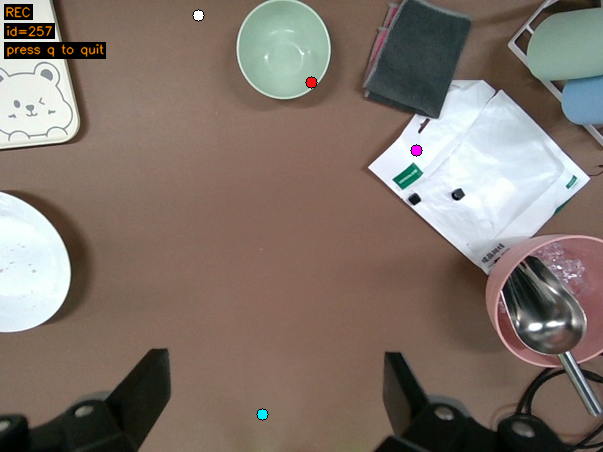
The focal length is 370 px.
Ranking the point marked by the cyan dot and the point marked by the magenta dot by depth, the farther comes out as the point marked by the cyan dot.
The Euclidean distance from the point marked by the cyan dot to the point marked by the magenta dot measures 0.52 metres.
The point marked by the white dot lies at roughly 0.50 metres from the camera.
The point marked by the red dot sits 0.49 metres from the camera.
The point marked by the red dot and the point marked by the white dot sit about 0.19 metres from each other.
